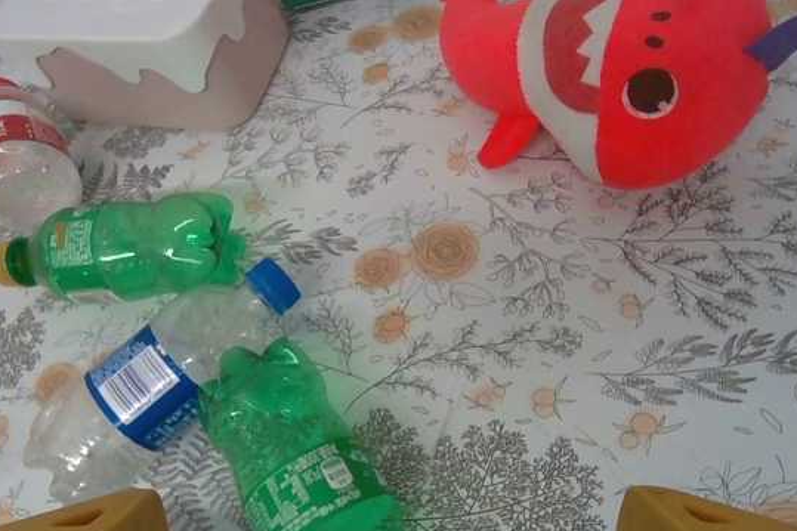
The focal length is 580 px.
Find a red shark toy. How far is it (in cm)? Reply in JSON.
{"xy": [642, 58], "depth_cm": 27.0}
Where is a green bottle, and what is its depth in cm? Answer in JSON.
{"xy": [326, 521], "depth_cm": 23.2}
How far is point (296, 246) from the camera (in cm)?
37.0
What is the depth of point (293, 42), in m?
0.457
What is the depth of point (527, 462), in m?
0.283
